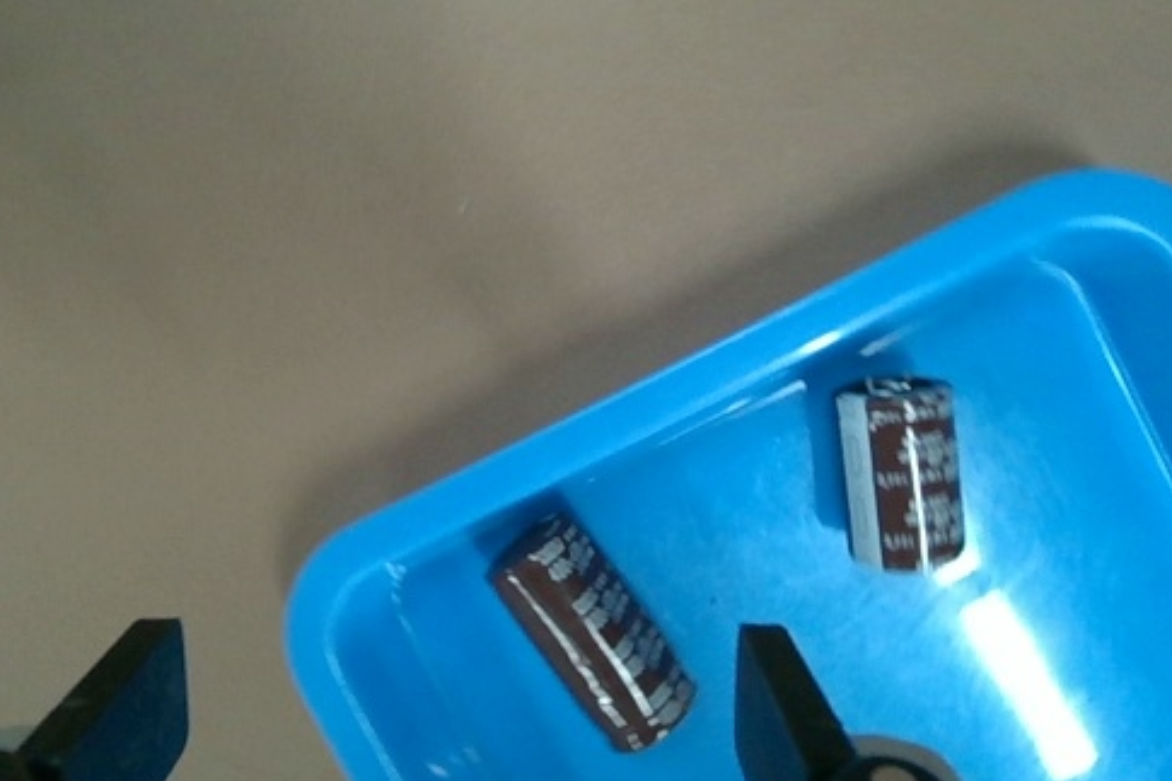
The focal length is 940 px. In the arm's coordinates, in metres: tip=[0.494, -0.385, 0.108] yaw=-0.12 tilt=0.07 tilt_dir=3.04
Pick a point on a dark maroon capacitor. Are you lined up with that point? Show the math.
Dark maroon capacitor: pixel (564, 588)
Where the gripper would land: (508, 516)
Gap right in the image ≈ 0.016 m
Gap up in the image ≈ -0.013 m
Image right, in the arm's axes = (cos(yaw), sin(yaw)) = (cos(-0.12), sin(-0.12)) = (0.993, -0.120)
Image up, in the arm's axes = (-sin(yaw), cos(yaw)) = (0.120, 0.993)
Move = gap right * image right + gap up * image up = 0.016 * (0.993, -0.120) + (-0.013) * (0.120, 0.993) = (0.014, -0.015) m
Target = tip + move = (0.494, -0.385) + (0.014, -0.015) = (0.508, -0.400) m
Length of the move = sqrt(0.014^2 + (-0.015)^2) = 0.021 m
Lined up (within 0.02 m)? 0.021 >= 0.02, so no
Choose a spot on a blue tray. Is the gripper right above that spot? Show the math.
Blue tray: pixel (1100, 654)
Where the gripper would land: (508, 516)
Gap right in the image ≈ 0.165 m
Gap up in the image ≈ -0.044 m
Image right, in the arm's axes = (cos(yaw), sin(yaw)) = (cos(-0.12), sin(-0.12)) = (0.993, -0.120)
Image up, in the arm's axes = (-sin(yaw), cos(yaw)) = (0.120, 0.993)
Move = gap right * image right + gap up * image up = 0.165 * (0.993, -0.120) + (-0.044) * (0.120, 0.993) = (0.159, -0.063) m
Target = tip + move = (0.494, -0.385) + (0.159, -0.063) = (0.653, -0.448) m
Length of the move = sqrt(0.159^2 + (-0.063)^2) = 0.171 m
Lined up (within 0.02 m)? 0.171 >= 0.02, so no
